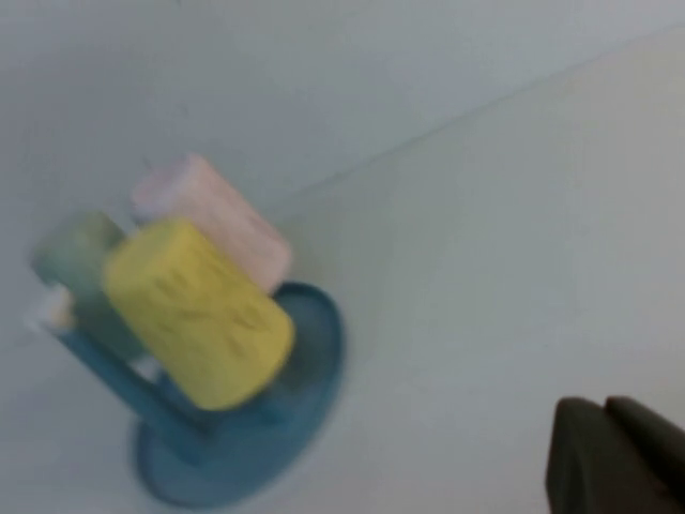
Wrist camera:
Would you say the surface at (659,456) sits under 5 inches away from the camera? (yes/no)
Yes
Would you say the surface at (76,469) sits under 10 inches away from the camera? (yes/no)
No
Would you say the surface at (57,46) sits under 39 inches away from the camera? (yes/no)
Yes
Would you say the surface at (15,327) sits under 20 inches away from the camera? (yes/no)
No
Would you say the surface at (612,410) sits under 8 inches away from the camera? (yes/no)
Yes
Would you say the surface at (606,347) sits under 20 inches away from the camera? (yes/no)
Yes
